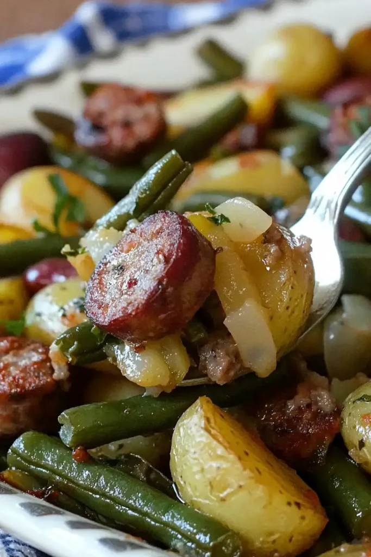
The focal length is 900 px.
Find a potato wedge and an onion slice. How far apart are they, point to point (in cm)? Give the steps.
Potato wedge: pixel (282, 285), depth ≈ 21.6 cm
Onion slice: pixel (252, 338), depth ≈ 21.1 cm
Gap across the image ≈ 1.4 cm
Depth gap = 21.6 - 21.1 = 0.5 cm
Total distance = √(gap across the image² + depth gap²) = √(1.4² + 0.5²) = 1.5 cm
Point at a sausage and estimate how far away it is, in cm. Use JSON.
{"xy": [152, 279], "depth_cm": 20.0}
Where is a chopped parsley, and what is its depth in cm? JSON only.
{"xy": [62, 206], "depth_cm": 31.0}
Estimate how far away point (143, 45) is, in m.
0.409
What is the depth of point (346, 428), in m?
0.222
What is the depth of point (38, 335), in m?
0.260
